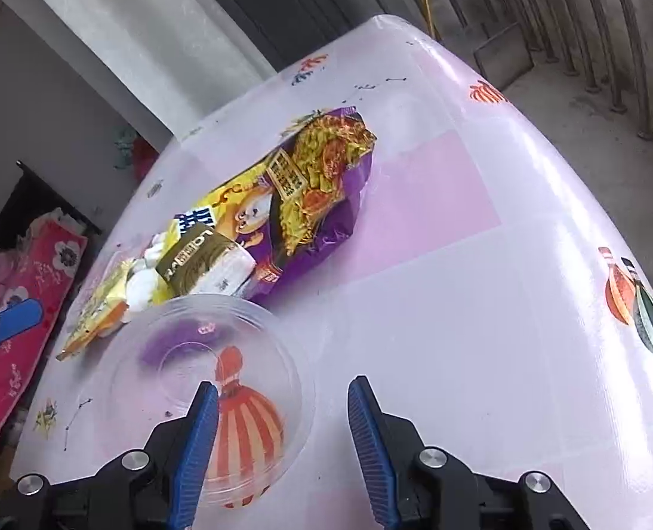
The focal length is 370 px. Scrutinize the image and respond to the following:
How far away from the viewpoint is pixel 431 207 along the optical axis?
18.6 centimetres

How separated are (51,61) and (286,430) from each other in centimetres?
213.5

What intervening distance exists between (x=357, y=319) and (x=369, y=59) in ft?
1.256

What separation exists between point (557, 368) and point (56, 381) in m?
0.455

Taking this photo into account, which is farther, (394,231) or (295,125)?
(295,125)

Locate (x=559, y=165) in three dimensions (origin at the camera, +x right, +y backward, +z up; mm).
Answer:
(127, -164, 56)

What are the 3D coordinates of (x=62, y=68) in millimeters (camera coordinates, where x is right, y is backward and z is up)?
(-1307, -1331, 1078)

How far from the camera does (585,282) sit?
0.115 m

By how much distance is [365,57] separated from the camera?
42.8 cm

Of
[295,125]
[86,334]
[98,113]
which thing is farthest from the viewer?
[98,113]

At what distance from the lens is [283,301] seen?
203 mm

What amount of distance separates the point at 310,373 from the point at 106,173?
2.223 meters

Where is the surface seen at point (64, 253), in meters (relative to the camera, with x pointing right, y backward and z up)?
(-1.679, -1.935, 0.115)

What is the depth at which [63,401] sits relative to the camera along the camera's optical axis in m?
0.281

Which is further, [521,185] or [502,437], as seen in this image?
[521,185]

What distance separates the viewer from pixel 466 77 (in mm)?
267

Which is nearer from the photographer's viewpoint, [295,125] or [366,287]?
[366,287]

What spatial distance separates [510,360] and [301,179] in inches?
7.66

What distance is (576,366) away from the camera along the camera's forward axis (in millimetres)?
98

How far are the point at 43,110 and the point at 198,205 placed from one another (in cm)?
205.7

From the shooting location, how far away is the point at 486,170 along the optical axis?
18.2 cm

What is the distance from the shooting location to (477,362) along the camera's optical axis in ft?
0.398

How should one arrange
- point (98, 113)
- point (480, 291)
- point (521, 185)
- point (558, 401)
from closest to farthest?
1. point (558, 401)
2. point (480, 291)
3. point (521, 185)
4. point (98, 113)
